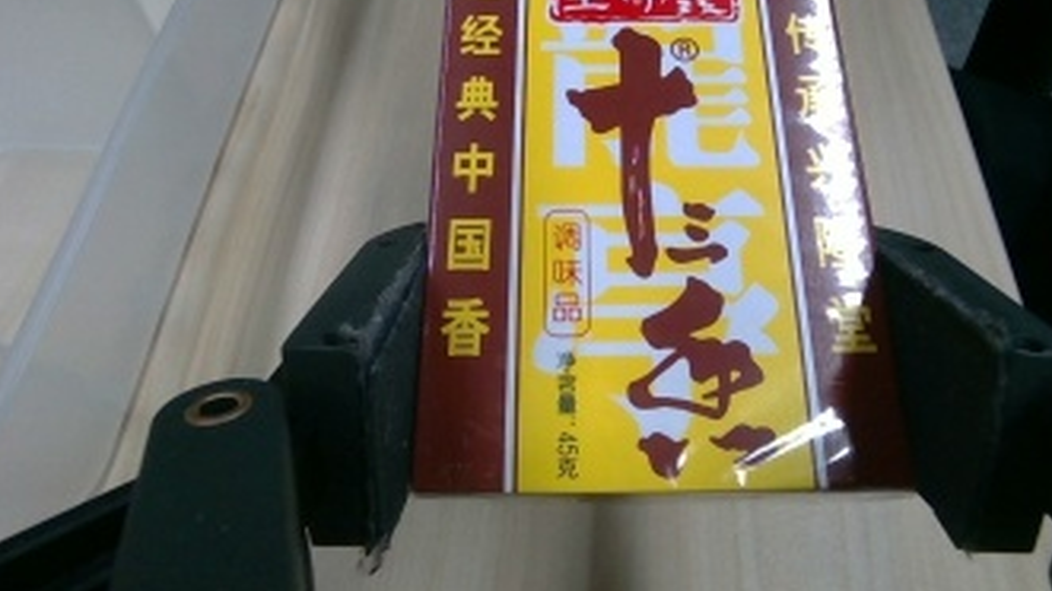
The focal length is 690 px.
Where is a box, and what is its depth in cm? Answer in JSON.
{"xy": [656, 357], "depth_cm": 7.7}
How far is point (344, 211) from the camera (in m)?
0.20
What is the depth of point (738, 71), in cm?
8.9
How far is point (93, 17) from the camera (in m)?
0.16
